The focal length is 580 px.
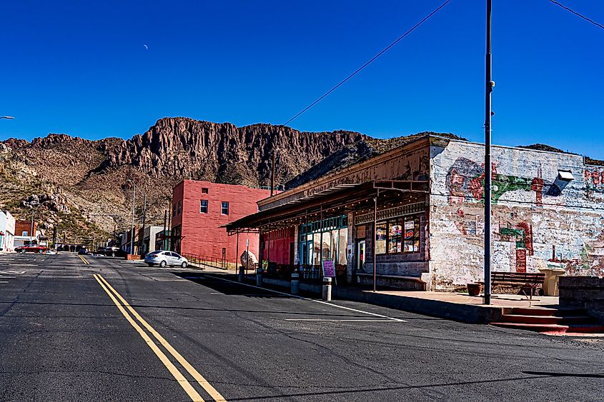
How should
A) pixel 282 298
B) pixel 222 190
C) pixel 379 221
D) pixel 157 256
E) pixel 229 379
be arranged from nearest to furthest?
pixel 229 379 < pixel 282 298 < pixel 379 221 < pixel 157 256 < pixel 222 190

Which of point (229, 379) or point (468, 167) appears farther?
point (468, 167)

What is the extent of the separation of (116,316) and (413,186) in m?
13.2

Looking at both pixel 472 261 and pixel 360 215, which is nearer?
pixel 472 261

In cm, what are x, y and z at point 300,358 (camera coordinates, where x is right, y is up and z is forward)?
(-2, -243, 889)

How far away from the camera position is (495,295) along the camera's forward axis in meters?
21.0

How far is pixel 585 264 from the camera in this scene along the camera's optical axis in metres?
24.4

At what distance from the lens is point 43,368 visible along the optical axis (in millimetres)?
7574

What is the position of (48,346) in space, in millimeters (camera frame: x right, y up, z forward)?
(-4005, -2308, 9164)

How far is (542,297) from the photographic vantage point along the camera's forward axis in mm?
20938

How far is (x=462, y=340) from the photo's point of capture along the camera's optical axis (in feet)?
38.8

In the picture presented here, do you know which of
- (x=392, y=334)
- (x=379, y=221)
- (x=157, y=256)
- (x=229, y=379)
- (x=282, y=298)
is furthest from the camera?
(x=157, y=256)

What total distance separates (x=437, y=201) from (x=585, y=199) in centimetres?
707

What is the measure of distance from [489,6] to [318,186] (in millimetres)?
19949

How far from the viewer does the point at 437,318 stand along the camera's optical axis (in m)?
16.3

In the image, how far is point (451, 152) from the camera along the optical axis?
23250 millimetres

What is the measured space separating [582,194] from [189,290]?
669 inches

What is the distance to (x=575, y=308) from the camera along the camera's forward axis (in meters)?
16.0

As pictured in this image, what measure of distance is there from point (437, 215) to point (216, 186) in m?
47.5

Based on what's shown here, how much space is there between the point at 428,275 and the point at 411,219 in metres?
2.70

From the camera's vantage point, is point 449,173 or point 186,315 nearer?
point 186,315

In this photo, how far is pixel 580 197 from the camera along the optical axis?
24656 mm

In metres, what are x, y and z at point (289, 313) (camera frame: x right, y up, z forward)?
(-0.34, -3.13, 16.16)
